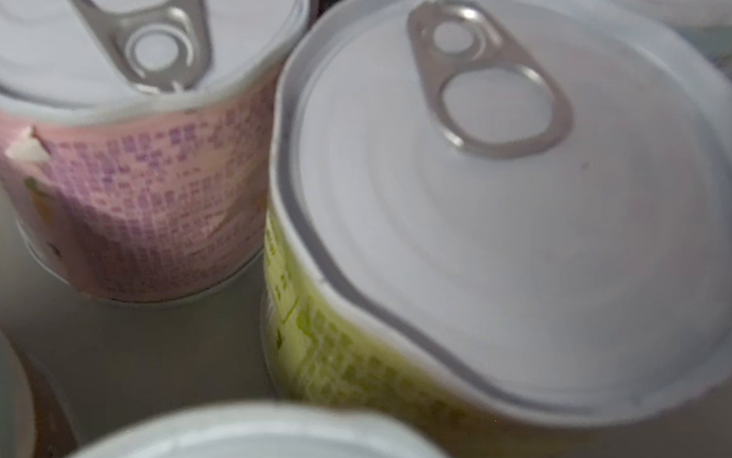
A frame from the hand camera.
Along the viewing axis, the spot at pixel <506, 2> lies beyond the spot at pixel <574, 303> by three centimetres.
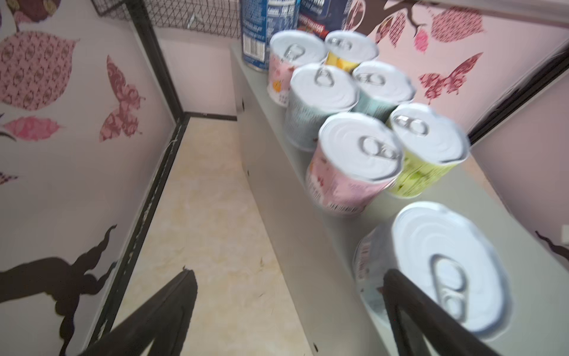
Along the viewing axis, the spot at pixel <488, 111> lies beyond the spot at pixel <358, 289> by sixty-two centimetres.
